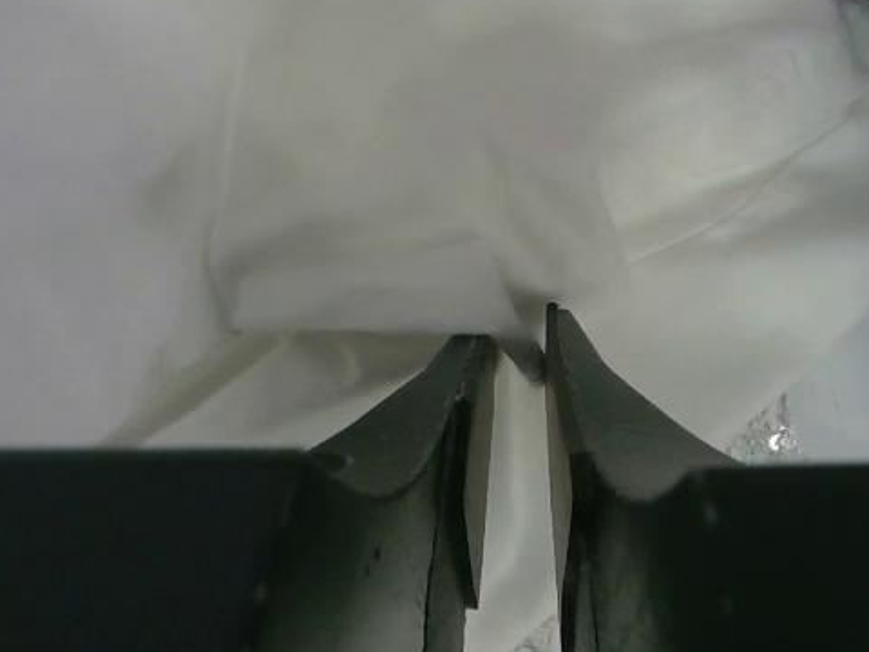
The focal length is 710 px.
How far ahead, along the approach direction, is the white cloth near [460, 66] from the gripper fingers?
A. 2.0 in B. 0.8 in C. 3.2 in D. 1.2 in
A
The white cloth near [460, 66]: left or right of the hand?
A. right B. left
B
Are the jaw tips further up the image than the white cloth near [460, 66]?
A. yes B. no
B
